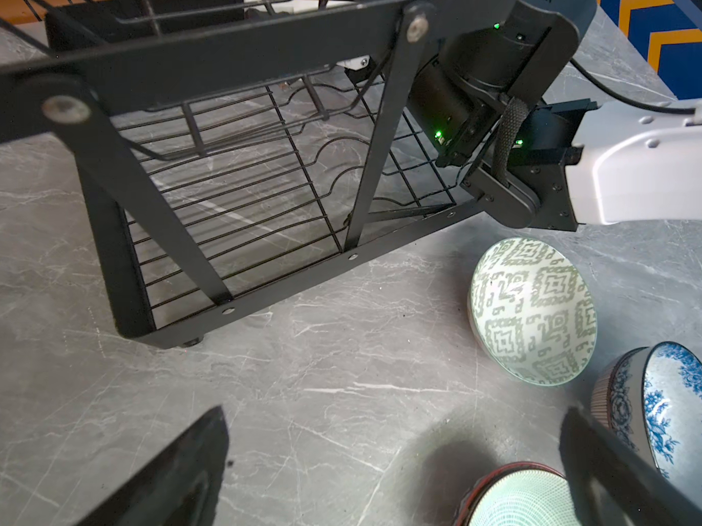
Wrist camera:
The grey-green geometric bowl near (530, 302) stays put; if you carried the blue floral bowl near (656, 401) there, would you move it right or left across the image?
left
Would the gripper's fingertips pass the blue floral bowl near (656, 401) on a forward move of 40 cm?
yep
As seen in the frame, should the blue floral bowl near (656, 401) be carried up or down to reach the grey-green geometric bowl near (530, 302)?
up
